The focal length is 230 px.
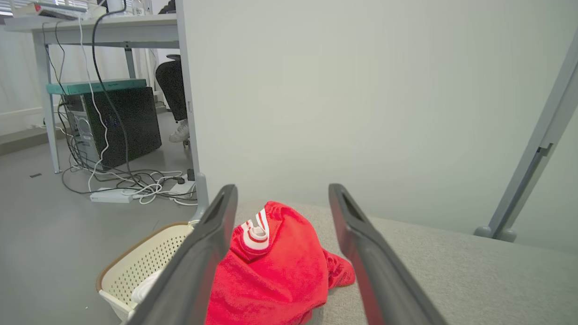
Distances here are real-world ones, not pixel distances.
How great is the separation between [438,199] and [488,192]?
0.411ft

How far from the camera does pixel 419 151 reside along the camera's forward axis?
0.635 m

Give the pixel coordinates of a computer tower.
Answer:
(113, 124)

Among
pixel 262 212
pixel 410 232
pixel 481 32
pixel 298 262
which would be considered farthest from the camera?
pixel 481 32

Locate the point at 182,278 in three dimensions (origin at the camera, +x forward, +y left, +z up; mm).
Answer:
(60, 29, -31)

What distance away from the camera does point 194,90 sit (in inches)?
30.33

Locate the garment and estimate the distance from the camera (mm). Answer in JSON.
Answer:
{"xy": [269, 276], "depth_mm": 241}

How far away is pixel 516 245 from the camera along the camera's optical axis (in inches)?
15.14

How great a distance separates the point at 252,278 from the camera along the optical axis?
0.233 meters

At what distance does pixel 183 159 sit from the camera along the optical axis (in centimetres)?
171.1

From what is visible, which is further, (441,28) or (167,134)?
(167,134)

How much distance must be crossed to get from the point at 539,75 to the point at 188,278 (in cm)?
78.1

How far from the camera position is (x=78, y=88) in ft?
3.871

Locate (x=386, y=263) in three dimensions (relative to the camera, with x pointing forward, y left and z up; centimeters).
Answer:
(6.4, -2.8, -2.9)

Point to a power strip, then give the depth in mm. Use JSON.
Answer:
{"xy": [110, 196], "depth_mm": 1143}

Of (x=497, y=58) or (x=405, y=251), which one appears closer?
(x=405, y=251)

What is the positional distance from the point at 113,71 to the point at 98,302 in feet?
9.010

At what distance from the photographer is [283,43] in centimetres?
64.1

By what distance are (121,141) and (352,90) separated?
61.21 inches

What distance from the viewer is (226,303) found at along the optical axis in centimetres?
21.7
